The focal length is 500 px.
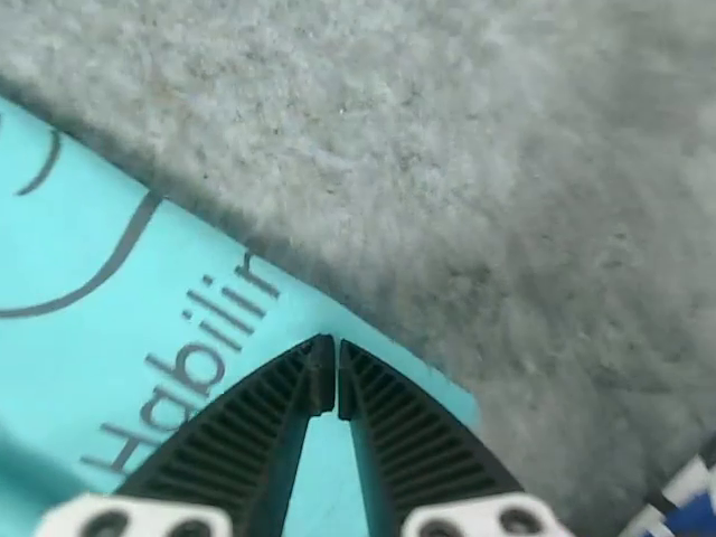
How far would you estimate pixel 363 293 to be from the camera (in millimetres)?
143

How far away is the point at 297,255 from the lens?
13.9 centimetres

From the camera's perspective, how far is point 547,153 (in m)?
0.14

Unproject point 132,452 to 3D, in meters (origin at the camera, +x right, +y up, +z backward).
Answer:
(-0.063, -0.049, -0.135)

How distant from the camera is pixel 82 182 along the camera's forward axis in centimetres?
12.3

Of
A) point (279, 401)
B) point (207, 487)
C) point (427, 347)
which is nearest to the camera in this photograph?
point (207, 487)

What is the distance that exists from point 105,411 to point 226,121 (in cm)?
8.2

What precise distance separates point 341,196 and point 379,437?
67 mm

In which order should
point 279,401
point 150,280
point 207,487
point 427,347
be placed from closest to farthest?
point 207,487, point 279,401, point 150,280, point 427,347

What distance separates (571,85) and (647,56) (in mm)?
23

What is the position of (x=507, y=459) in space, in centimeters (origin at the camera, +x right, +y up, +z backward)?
(4.3, -5.9, -15.8)

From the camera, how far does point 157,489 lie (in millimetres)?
79

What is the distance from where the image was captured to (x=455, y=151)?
138 mm

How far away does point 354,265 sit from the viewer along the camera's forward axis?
0.463ft

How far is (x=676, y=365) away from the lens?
0.16 metres

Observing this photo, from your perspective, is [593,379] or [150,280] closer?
[150,280]

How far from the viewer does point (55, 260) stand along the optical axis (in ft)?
0.41

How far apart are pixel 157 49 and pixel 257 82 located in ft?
0.08

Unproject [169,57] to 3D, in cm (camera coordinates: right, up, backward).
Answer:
(-5.0, 5.3, -12.6)

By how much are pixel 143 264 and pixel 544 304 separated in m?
0.11

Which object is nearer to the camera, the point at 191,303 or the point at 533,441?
the point at 191,303

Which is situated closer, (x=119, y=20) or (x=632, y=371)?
(x=119, y=20)
